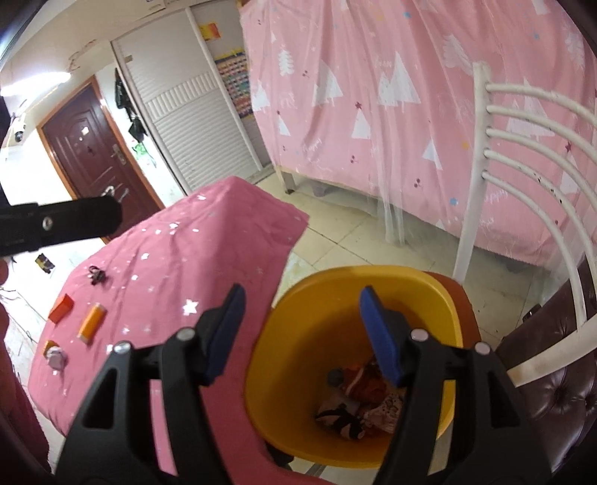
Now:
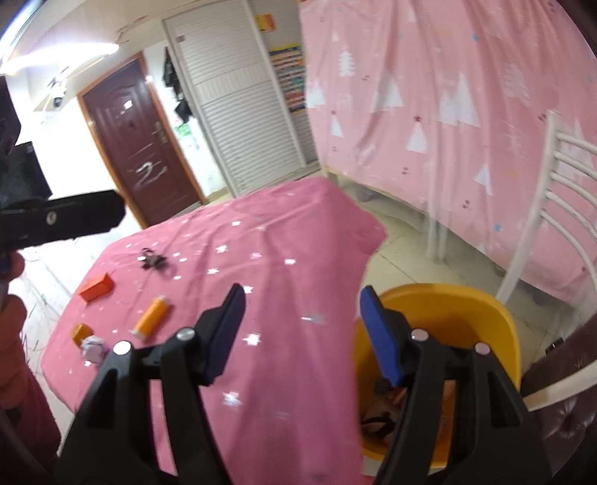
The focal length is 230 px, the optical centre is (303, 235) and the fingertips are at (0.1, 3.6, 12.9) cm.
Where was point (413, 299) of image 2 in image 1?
[332, 285]
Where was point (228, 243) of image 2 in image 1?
[149, 250]
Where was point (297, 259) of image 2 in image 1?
[190, 256]
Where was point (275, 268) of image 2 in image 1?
[173, 267]
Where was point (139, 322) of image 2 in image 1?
[81, 328]
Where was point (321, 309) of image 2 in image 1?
[195, 298]
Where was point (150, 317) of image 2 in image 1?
[89, 322]
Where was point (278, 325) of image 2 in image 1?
[164, 316]
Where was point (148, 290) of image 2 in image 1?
[93, 302]
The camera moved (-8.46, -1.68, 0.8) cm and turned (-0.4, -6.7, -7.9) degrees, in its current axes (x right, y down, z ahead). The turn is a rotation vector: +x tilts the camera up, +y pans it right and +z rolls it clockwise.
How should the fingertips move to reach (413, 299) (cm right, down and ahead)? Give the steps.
In image 1: (332, 285)
Lens distortion: too large to triangulate
Depth by eye ≈ 27.3 cm
Right of the camera ≈ 14.8 cm
Down from the camera ≈ 8.5 cm
From the fingertips = (right, down, depth) − fingertips = (14.8, 8.5, 27.3) − (0.1, 3.6, 12.9) = (14.7, 4.9, 14.4) cm
Between the fingers? no
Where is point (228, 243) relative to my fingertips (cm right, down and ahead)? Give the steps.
In image 1: (149, 250)
Lens distortion: too large to triangulate
Depth by eye ≈ 27.0 cm
Right of the camera ≈ -9.1 cm
Down from the camera ≈ 0.9 cm
From the fingertips = (right, down, depth) − fingertips = (-9.1, 0.9, 27.0) − (0.1, 3.6, 12.9) = (-9.2, -2.7, 14.1) cm
Between the fingers? no
